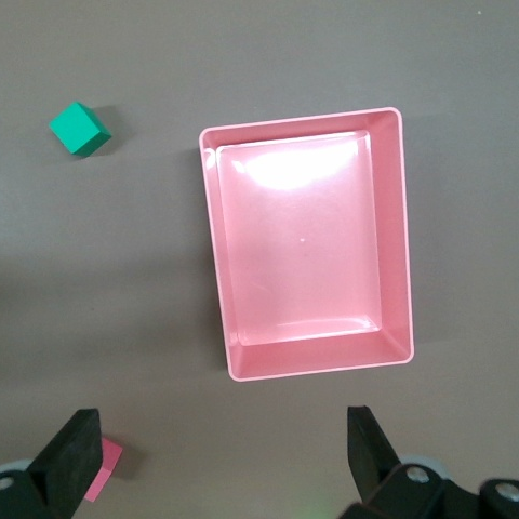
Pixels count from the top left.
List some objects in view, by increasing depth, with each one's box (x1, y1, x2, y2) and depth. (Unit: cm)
- green cube: [50, 102, 111, 157]; 53.9 cm
- pink plastic tray: [200, 108, 413, 381]; 60.7 cm

